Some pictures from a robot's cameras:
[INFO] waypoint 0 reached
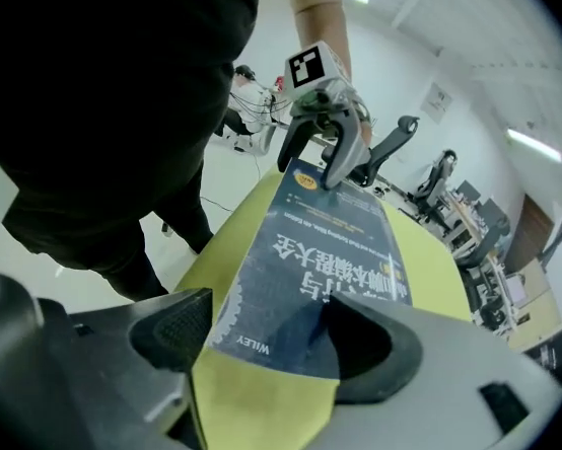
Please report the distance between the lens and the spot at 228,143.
Approx. 1.77 m

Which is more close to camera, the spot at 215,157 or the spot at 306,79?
The spot at 306,79

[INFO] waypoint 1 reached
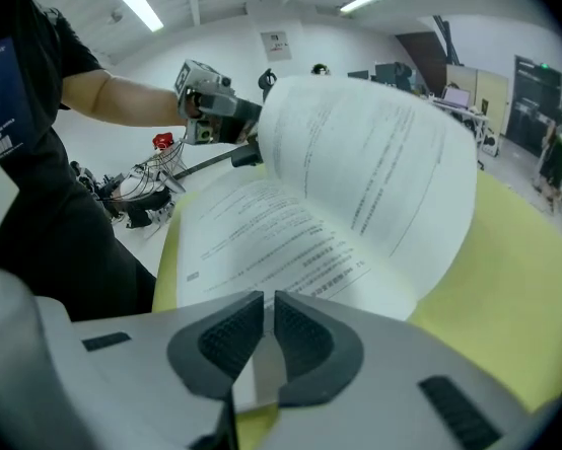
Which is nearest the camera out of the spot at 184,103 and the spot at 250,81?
The spot at 184,103

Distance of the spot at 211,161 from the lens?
Approx. 2.98 m

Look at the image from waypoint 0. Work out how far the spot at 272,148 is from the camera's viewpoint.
Approx. 2.09 m

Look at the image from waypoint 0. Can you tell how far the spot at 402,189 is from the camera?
Approx. 2.83 m

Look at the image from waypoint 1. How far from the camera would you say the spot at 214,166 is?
Approx. 2.83 m

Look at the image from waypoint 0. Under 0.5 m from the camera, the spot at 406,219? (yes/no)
Yes

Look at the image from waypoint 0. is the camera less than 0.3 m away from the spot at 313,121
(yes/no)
Yes

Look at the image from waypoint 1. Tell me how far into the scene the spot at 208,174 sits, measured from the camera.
Approx. 2.57 m

